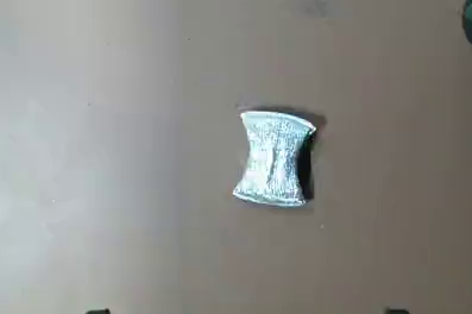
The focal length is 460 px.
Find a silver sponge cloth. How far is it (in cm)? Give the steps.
Location: (276, 161)
Edge pixels: (269, 205), (279, 112)
Size in the image = √((279 - 269)² + (205 - 112)²) = 94 px
True size ≈ 12.3 cm
Distance = focal length × true size / size in the image = 460 × 12.3 / 94 = 60.2 cm
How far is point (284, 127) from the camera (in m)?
0.580
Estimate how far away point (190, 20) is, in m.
0.580
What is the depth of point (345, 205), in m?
0.614
